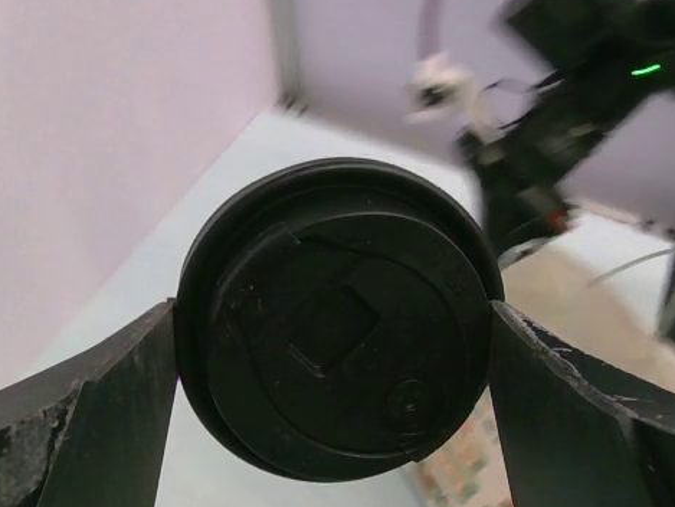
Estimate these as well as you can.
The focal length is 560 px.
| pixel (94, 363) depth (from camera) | 4.0 inches |
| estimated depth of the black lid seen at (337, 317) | 5.1 inches |
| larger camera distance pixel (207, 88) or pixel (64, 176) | Pixel (207, 88) |
